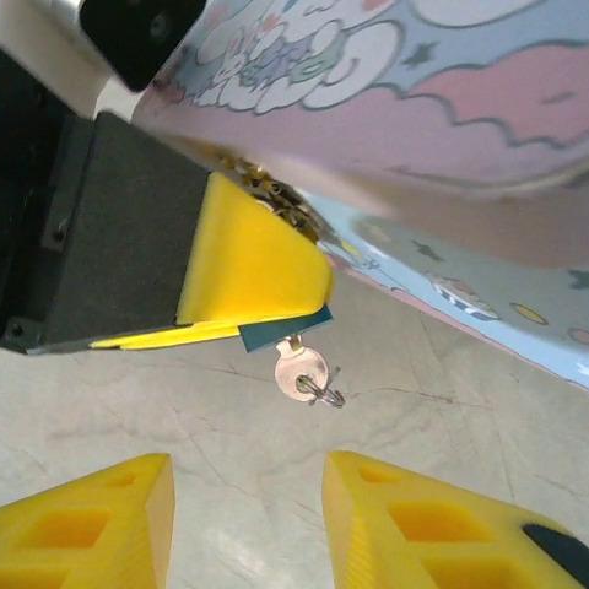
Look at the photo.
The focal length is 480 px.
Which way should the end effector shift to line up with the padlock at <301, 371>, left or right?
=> right
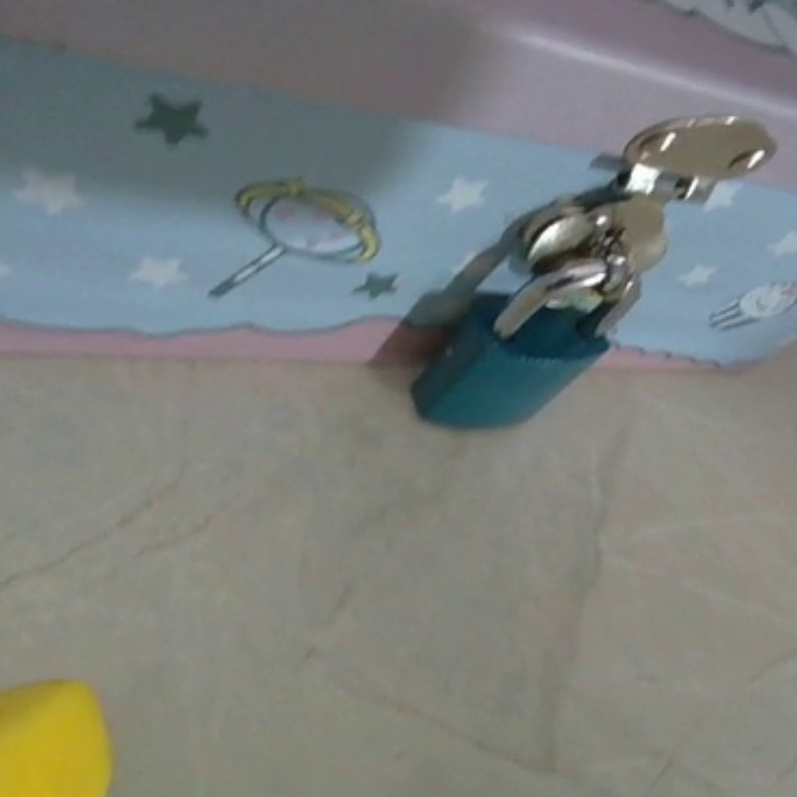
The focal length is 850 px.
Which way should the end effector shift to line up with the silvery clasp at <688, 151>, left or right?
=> right
